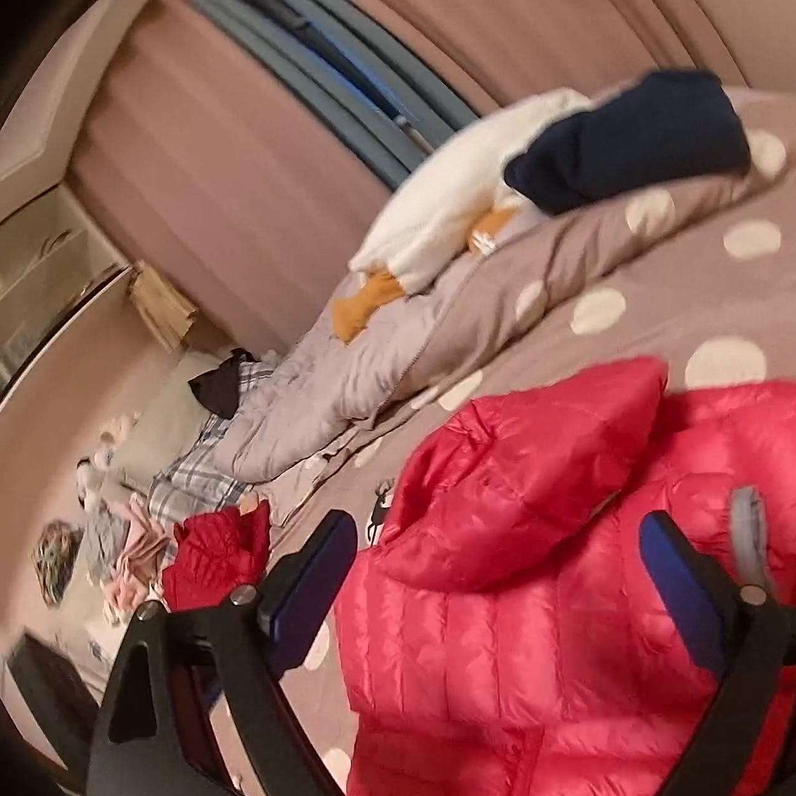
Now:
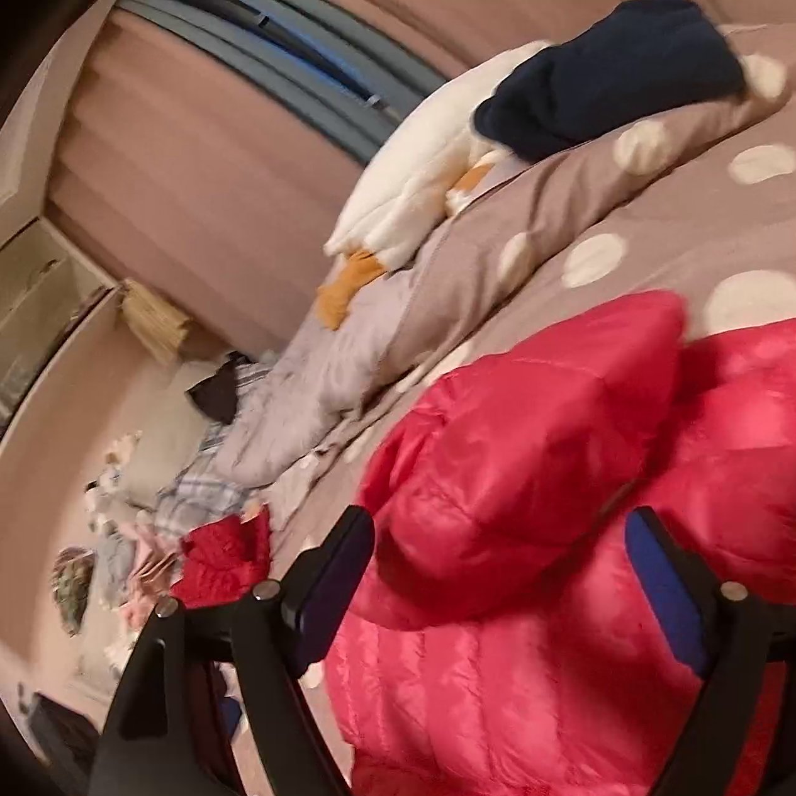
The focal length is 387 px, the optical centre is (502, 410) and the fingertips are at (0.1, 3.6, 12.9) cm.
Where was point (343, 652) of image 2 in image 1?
[365, 626]
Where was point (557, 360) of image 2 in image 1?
[576, 405]
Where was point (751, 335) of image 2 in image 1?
[715, 393]
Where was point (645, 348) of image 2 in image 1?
[636, 401]
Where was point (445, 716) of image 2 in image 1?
[462, 671]
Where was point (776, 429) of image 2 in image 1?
[723, 462]
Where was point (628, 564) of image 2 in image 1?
[622, 550]
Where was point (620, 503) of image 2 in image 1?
[608, 505]
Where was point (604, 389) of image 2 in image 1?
[606, 428]
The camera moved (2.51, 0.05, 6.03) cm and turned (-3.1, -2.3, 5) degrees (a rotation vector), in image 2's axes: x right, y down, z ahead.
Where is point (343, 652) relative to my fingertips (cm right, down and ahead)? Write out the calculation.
Same point in image 1: (365, 626)
Lens distortion: too large to triangulate
Estimated depth ≈ 21.3 cm
Right of the camera ≈ -11.0 cm
Down from the camera ≈ 16.8 cm
From the fingertips = (right, down, depth) − fingertips = (-11.0, 16.8, 21.3) − (0.1, 3.6, 12.9) = (-11.1, 13.2, 8.4) cm
Between the fingers? no
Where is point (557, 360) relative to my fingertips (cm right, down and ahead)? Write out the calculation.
Same point in image 1: (576, 405)
Lens distortion: small
Corrected for the turn = (576, 405) rotated by (3.1, 2.3, -5) degrees = (591, 377)
Parallax in x = 591 − 557 = 34 px
Pixels from centre = 591 − 502 = 89 px
Depth = (focal length × move right − pixels from centre × move ahead) ÷ parallax = (387 × 2.51 − 89 × 6.03) ÷ 34 = (971.37 − 536.67) ÷ 34 = 434.7 ÷ 34 = 12.8 cm
Right of the camera = (x − centre x) × depth ÷ focal length = (557 − 502) × 12.8 ÷ 387 = 1.8 cm
Down from the camera = (y − centre y) × depth ÷ focal length = (360 − 410) × 12.8 ÷ 387 = -1.7 cm
From the fingertips = (right, down, depth) − fingertips = (1.8, -1.7, 12.8) − (0.1, 3.6, 12.9) = (1.7, -5.3, -0.1) cm
Between the fingers? no
